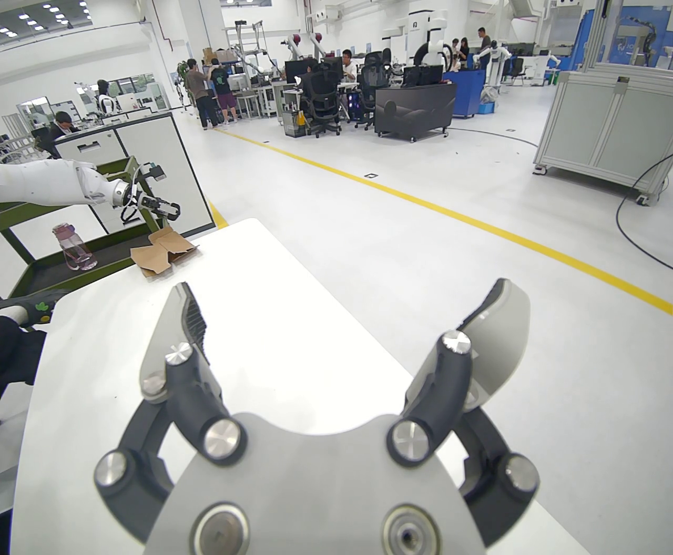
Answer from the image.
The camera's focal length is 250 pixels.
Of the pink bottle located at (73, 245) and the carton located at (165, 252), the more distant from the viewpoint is the pink bottle.
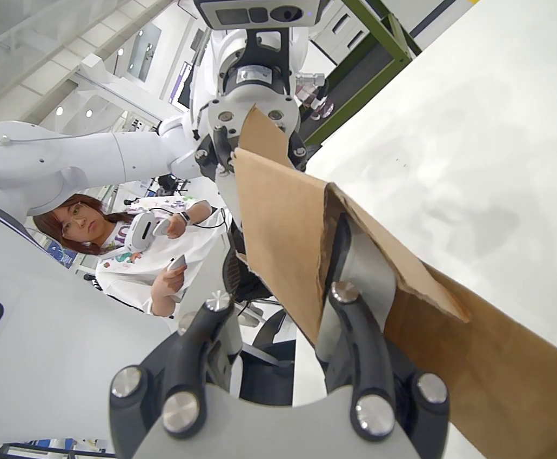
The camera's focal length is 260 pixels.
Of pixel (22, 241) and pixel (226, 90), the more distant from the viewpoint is pixel (22, 241).
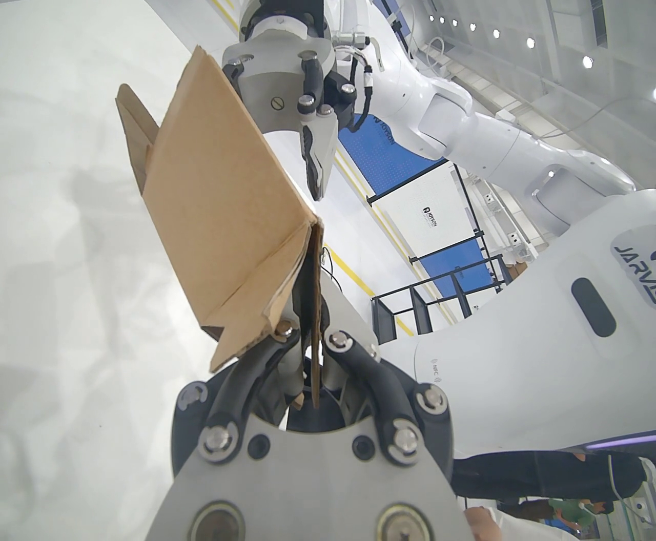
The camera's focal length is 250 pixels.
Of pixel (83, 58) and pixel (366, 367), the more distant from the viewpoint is pixel (83, 58).
